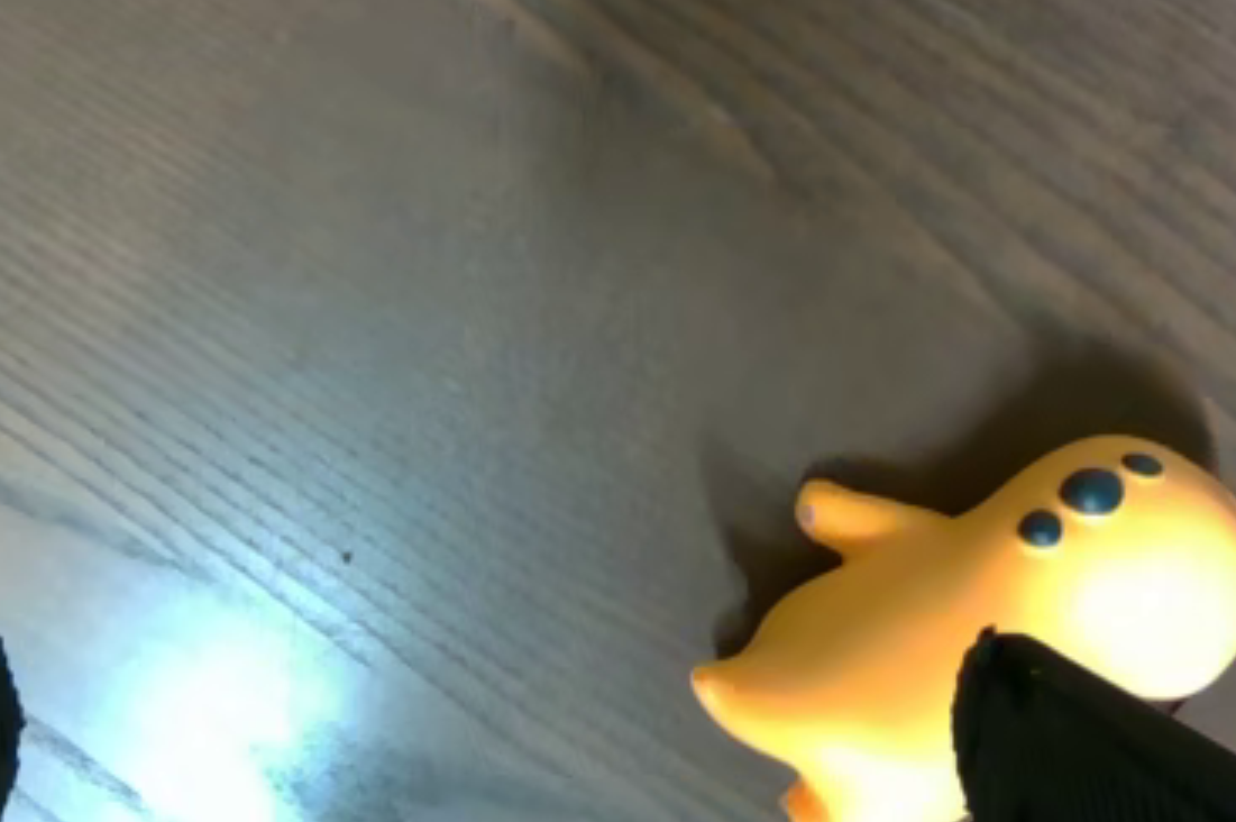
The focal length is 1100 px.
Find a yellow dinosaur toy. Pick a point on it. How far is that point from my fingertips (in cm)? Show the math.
Where the fingertips would meet: pixel (461, 691), depth ≈ 9.5 cm
Yellow dinosaur toy: pixel (1106, 560), depth ≈ 25.6 cm
Forward = object depth - fingertip depth = 25.6 - 9.5 = 16.1 cm
Right of the fingertips ≈ 15.1 cm
Down from the fingertips ≈ 2.7 cm
Distance = sqrt(forward^2 + right^2 + down^2) = sqrt(16.1^2 + 15.1^2 + 2.7^2) = 22.2 cm
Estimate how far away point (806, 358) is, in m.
0.32
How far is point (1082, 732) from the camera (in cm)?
7.6
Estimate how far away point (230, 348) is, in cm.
31.9
